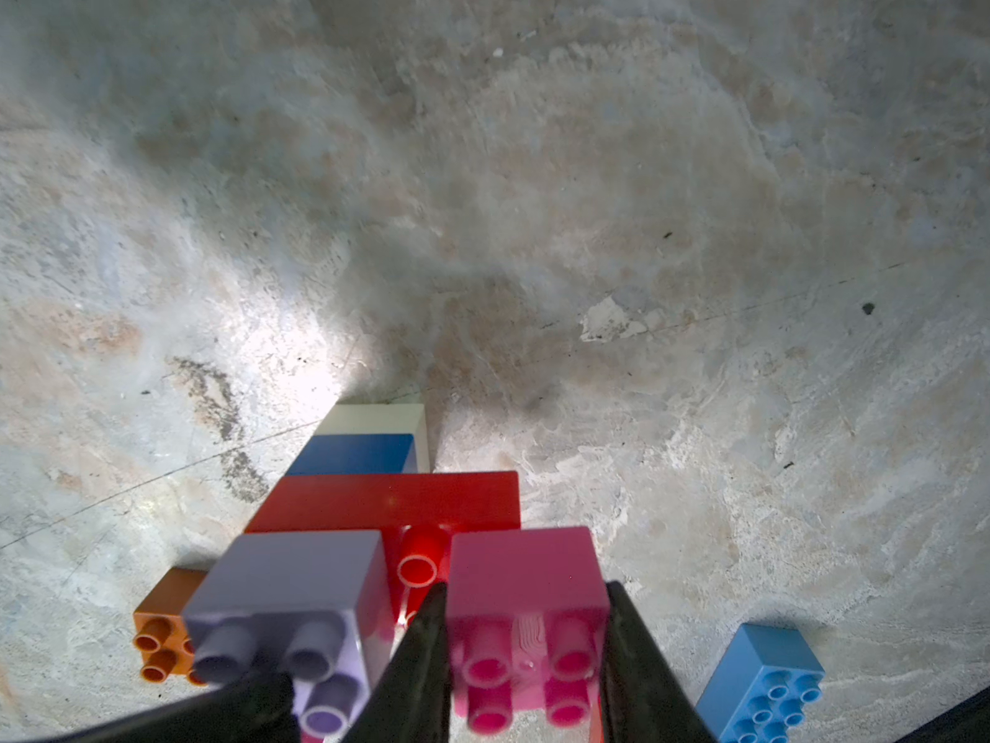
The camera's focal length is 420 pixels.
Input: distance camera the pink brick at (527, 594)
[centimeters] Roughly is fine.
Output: Approximately 8 cm.
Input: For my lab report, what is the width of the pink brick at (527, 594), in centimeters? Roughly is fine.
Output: 3 cm, roughly.
